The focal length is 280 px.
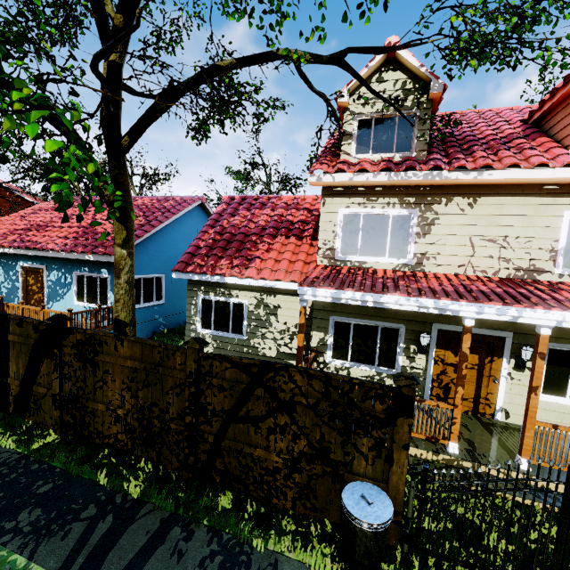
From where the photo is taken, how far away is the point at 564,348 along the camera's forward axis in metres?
6.58

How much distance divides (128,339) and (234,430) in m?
2.60

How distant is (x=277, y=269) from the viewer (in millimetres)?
9227

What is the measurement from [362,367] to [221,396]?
453 centimetres

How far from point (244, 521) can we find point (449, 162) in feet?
27.3

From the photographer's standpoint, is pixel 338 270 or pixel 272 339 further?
pixel 272 339

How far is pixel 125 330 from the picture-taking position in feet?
24.0

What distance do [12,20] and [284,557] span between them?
7.93m

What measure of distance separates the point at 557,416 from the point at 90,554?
9.49 meters

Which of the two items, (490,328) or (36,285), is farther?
(36,285)

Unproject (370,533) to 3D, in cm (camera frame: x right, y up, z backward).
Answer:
(107, -309, -354)

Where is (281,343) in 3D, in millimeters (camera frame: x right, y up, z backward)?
(-105, -1970, -9625)

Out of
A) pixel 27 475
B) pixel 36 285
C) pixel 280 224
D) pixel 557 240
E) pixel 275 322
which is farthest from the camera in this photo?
pixel 36 285

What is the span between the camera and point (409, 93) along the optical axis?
712cm

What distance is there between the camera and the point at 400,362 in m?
7.66

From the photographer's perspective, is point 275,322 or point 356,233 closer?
point 356,233

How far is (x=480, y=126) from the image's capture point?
8281mm

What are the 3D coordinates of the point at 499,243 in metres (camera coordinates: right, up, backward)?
(5.10, 0.99, -6.79)

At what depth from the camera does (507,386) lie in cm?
696

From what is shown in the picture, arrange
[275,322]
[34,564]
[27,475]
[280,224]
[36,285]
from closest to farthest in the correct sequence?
[34,564]
[27,475]
[275,322]
[280,224]
[36,285]

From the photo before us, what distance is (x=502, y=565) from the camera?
12.2 ft

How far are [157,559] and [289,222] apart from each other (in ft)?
31.1

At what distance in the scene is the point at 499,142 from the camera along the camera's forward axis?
706 centimetres
